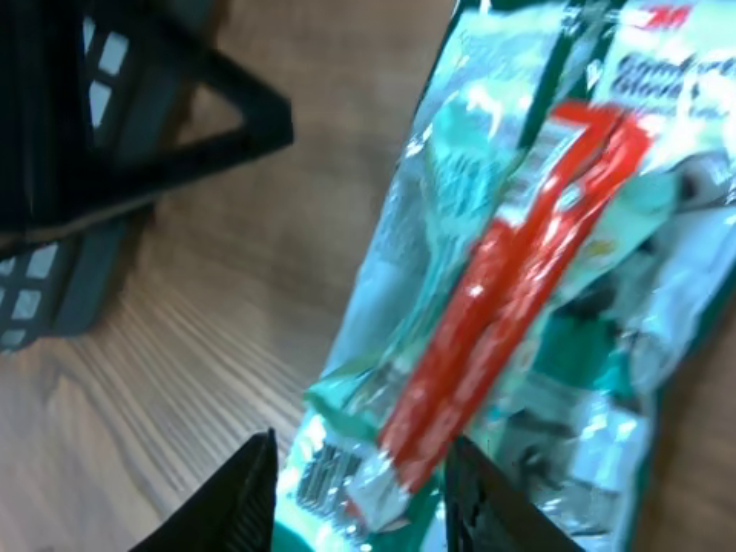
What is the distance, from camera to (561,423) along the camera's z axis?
0.160 metres

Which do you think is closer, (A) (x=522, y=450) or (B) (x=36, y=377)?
(A) (x=522, y=450)

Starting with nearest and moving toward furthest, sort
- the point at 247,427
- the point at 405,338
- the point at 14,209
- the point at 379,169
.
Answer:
the point at 14,209 → the point at 405,338 → the point at 379,169 → the point at 247,427

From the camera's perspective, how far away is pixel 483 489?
0.070 metres

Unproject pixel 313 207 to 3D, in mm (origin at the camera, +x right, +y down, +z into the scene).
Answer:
(-29, -36, 260)

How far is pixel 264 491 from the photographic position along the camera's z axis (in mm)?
85

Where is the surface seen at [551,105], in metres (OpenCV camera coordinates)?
(0.066, -0.062, 0.179)

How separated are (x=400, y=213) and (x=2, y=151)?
14.3 centimetres

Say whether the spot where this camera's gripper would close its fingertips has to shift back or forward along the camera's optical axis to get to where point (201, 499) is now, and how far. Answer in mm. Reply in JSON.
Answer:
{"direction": "back", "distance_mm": 28}

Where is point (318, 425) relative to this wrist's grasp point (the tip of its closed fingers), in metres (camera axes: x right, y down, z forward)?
(-0.019, 0.028, 0.115)

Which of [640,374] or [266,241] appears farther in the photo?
[266,241]

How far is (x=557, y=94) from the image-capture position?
0.179m

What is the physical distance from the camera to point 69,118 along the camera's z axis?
98mm

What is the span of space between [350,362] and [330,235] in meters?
0.088

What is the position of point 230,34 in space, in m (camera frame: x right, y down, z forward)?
(-0.093, -0.164, 0.333)

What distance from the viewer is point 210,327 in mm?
293

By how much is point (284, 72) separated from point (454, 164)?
174mm

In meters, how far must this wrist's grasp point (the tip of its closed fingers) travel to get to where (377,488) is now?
0.068

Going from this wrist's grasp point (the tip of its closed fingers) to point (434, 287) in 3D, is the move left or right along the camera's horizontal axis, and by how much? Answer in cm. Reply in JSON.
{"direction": "right", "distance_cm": 2.3}

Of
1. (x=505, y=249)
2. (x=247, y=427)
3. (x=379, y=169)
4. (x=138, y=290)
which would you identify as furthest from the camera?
(x=138, y=290)

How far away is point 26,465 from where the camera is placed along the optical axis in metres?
0.405

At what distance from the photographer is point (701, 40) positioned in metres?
0.154

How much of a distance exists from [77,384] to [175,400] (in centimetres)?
13.0

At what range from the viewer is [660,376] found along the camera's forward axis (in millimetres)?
144

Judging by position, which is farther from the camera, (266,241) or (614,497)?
(266,241)

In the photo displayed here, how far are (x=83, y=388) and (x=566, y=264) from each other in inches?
14.49

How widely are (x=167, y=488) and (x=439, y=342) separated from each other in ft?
0.746
